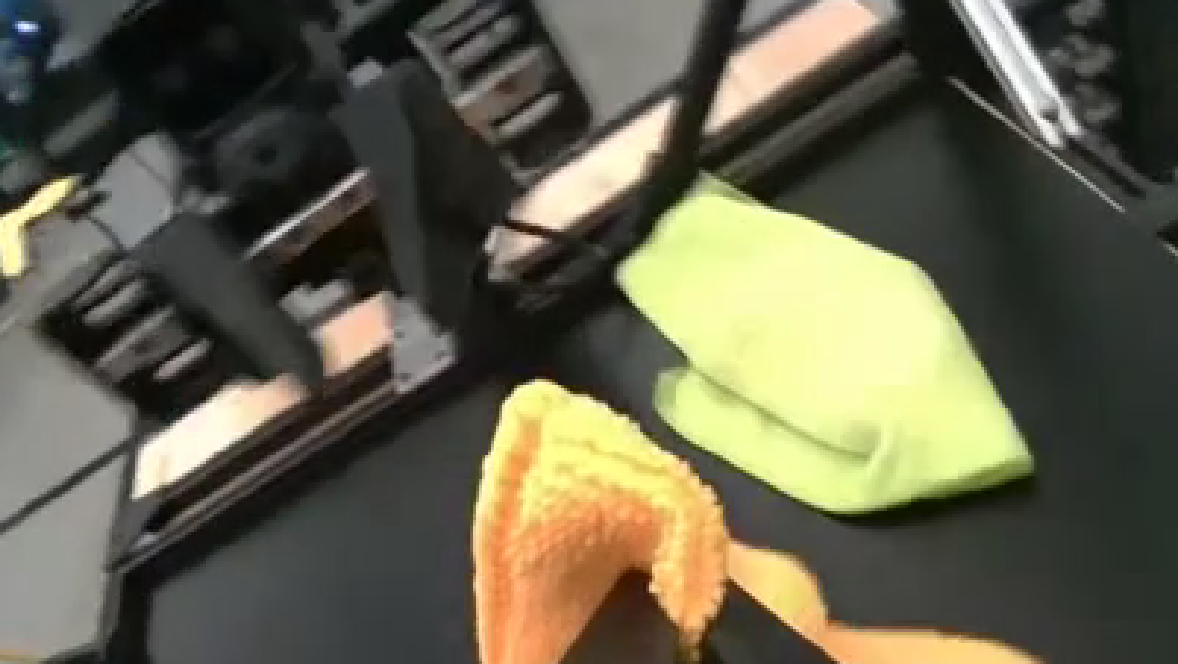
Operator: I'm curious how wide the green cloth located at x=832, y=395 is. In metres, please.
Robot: roughly 0.14 metres
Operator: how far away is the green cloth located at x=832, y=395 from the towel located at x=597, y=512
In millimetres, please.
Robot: roughly 402 millimetres
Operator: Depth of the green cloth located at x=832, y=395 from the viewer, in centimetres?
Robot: roughly 48 centimetres
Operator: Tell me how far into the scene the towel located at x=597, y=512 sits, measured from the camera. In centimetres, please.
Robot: roughly 10 centimetres
